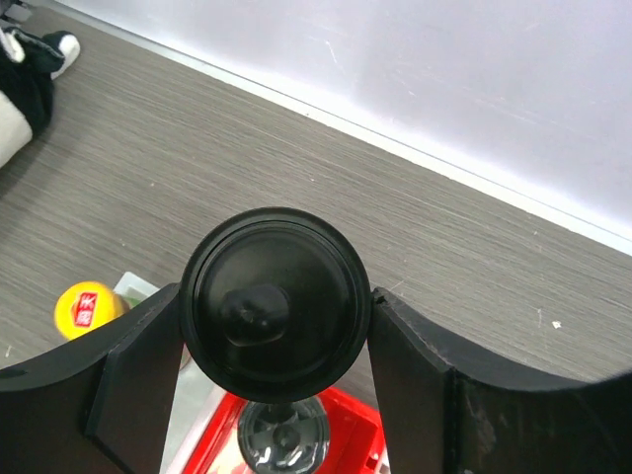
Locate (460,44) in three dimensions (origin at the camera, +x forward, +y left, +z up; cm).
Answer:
(36.9, -12.1, 16.1)

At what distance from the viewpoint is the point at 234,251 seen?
5.09 inches

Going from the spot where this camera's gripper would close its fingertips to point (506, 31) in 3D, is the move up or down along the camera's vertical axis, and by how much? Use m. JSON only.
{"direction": "up", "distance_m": 0.180}

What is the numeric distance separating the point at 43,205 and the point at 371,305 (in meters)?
0.429

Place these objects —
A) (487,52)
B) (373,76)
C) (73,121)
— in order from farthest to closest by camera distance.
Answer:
(73,121)
(373,76)
(487,52)

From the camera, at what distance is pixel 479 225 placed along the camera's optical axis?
1.531 feet

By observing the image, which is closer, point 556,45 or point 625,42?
point 625,42

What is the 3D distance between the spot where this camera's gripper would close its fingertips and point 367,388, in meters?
0.283

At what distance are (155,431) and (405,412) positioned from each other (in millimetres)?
64

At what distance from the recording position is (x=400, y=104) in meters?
0.457

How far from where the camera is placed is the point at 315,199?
46.1 cm

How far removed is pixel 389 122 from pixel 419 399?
0.431 metres

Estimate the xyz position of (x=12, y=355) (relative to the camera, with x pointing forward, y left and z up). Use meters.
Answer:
(0.378, 0.287, -0.112)

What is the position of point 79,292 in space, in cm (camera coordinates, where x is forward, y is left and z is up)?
(21.7, 12.6, -3.0)

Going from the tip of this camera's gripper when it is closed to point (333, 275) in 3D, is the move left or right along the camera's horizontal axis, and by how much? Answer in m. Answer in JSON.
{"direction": "right", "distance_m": 0.020}

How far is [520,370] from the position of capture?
78 mm

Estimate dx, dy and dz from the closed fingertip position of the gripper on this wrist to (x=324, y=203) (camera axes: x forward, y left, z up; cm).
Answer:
(31.2, -2.3, 5.5)

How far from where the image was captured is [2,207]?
426mm

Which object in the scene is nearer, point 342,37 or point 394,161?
point 342,37

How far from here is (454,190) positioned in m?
0.480

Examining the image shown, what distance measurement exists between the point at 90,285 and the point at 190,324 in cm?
12.3

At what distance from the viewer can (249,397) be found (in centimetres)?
12.9

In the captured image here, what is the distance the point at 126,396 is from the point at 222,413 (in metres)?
0.242

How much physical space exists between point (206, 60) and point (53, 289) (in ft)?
1.040

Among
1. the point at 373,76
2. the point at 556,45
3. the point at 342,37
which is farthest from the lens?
the point at 373,76

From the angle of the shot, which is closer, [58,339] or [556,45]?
[556,45]

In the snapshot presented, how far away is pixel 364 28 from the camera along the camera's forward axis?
392mm
